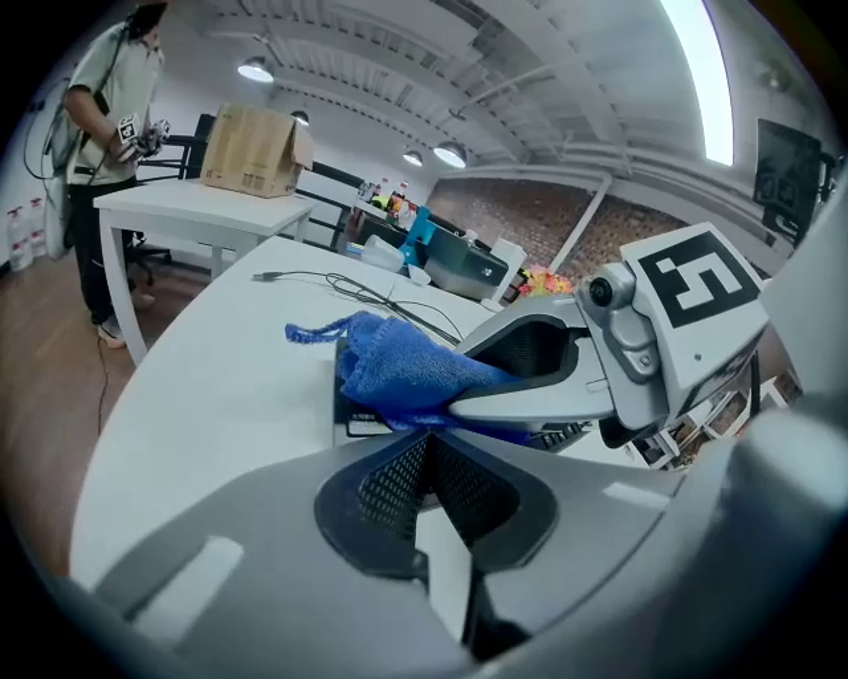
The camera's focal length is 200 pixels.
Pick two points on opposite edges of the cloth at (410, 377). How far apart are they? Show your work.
True size ≈ 6.0 cm
Endpoints: (387, 425), (430, 338)
Apparent size = √((430 − 387)² + (425 − 338)²) = 97 px
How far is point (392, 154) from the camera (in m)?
3.804
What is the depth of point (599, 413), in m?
0.080
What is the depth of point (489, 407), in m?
0.109
